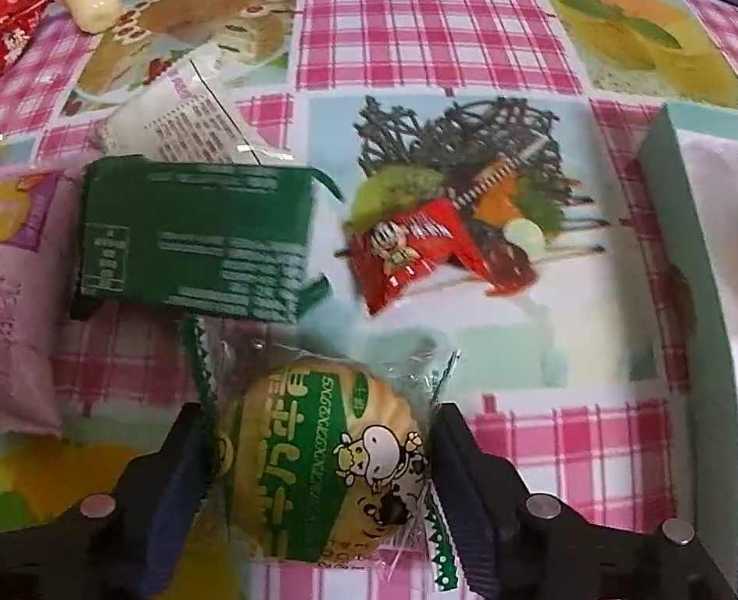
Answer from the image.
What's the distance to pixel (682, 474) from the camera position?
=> 11.9cm
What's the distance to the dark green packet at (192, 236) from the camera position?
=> 11.9cm
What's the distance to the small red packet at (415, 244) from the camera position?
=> 13.3cm
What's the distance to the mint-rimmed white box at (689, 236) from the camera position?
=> 12.6cm
